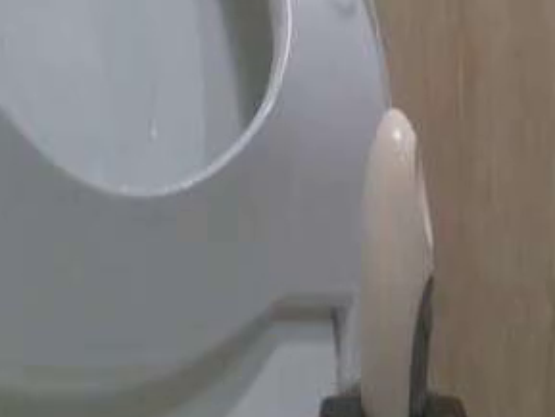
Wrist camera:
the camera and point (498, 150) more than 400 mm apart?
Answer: Yes
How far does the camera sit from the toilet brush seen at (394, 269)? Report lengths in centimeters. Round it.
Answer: 17 cm
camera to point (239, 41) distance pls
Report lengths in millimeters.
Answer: 416 mm
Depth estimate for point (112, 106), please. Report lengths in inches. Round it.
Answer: 15 in
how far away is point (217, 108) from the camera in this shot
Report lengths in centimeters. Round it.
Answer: 40 cm
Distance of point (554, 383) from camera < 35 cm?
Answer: No
